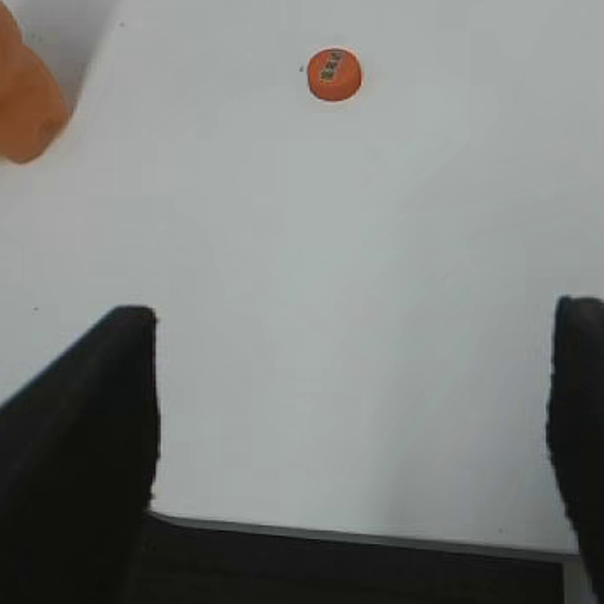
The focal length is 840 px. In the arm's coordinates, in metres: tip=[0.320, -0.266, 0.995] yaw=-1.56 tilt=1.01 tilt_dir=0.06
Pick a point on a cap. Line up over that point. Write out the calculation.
Cap: pixel (331, 72)
Spot straight below the gripper: (393, 602)
Offset right in the picture: about -0.024 m
Offset up in the picture: about 0.252 m
Picture right, in the arm's axes = (cos(yaw), sin(yaw)) = (cos(-1.56), sin(-1.56)) = (0.011, -1.000)
Picture up, in the arm's axes = (-sin(yaw), cos(yaw)) = (1.000, 0.011)
Move = offset right * picture right + offset up * picture up = -0.024 * (0.011, -1.000) + 0.252 * (1.000, 0.011) = (0.252, 0.027) m
Goal = tip + move = (0.320, -0.266) + (0.252, 0.027) = (0.572, -0.239) m
Length of the move = sqrt(0.252^2 + 0.027^2) = 0.253 m
Already lined up (within 0.02 m)? 0.253 >= 0.02, so no
